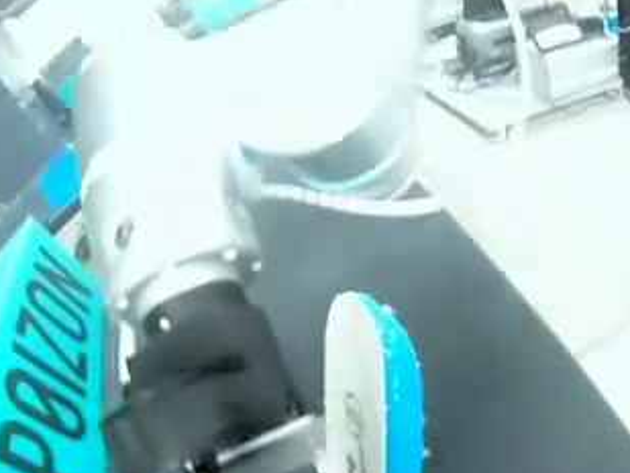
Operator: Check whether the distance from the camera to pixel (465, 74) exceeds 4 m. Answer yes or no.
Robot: No.
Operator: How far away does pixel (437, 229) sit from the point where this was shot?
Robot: Around 0.352 m.
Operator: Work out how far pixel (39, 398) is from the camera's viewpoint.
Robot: About 0.330 m from the camera.
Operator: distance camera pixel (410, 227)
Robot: Approximately 0.366 m.
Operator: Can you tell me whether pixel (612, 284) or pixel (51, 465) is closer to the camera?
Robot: Pixel (51, 465) is nearer.
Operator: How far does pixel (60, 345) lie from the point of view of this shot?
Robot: About 0.411 m from the camera.
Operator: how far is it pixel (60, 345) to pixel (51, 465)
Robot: Just about 0.154 m.
